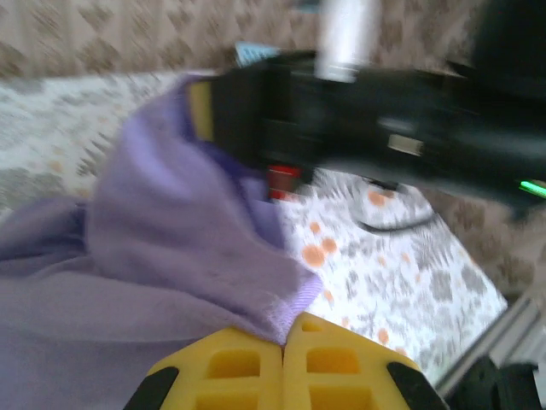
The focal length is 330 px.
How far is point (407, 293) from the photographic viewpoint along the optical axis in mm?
574

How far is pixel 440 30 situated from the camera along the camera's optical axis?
2.187 feet

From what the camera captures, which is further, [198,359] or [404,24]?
[404,24]

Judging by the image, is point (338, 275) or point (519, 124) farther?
point (338, 275)

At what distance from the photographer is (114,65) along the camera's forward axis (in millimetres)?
604

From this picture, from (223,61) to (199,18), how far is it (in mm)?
123

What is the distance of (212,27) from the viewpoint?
65.1cm

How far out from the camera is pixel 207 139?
0.636ft

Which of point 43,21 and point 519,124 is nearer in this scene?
point 519,124

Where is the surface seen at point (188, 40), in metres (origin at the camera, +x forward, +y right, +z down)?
(0.645, -0.170, -0.322)

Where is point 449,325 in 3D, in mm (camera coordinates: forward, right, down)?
(571, 300, 207)

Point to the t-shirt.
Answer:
(171, 256)

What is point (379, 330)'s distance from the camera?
1.687 feet

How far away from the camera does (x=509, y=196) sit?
142 mm

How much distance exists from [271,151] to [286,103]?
0.02 meters

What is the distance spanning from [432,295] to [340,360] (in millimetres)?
600

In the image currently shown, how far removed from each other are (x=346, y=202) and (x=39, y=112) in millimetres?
532

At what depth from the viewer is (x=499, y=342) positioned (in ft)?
1.93
